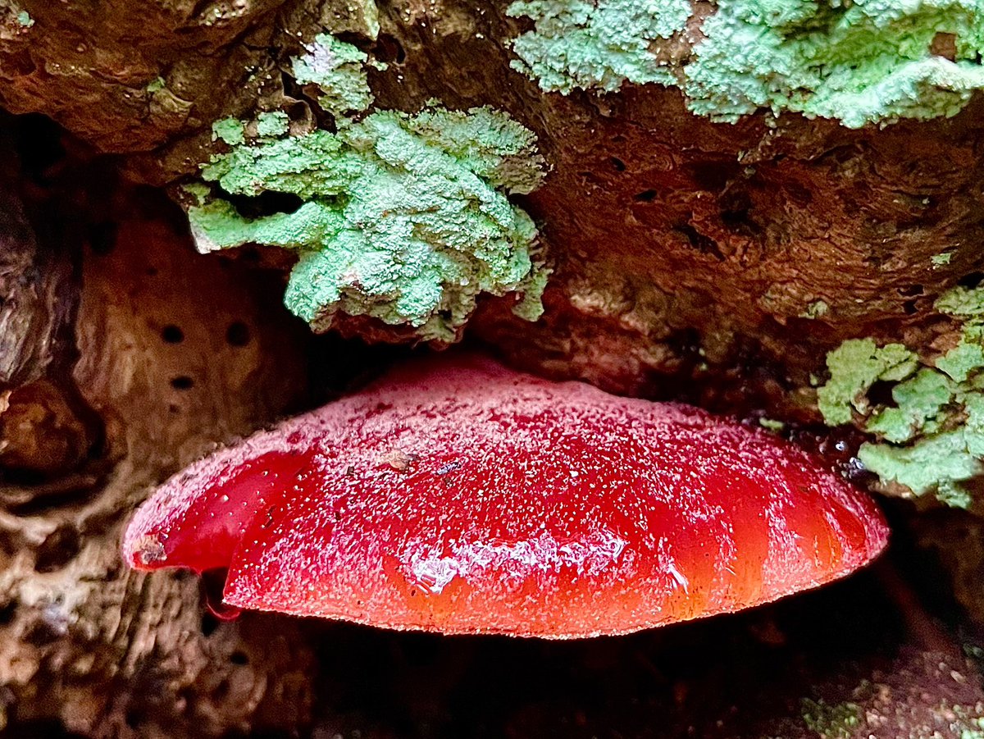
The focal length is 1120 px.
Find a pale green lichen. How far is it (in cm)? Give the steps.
Pixel: (387, 212)
Edges: (198, 192), (535, 230)
Size in pixels = √((535 − 198)² + (230 − 192)²) = 339 px
Real size ≈ 4.9 cm
Depth = focal length × real size / size in pixels = 1120 × 4.9 / 339 = 16.2 cm
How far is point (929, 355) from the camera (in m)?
0.164
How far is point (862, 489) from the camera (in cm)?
17.7
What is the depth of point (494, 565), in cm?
14.7
